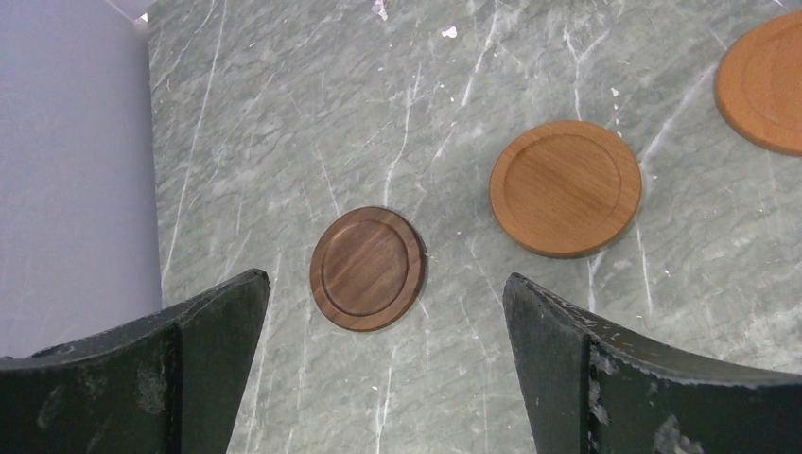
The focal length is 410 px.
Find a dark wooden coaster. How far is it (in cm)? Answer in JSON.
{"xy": [369, 257], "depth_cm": 29.4}
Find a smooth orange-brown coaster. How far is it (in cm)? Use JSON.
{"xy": [566, 172], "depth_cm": 25.8}
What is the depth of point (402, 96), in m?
0.328
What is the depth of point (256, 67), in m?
0.403
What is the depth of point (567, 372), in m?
0.092
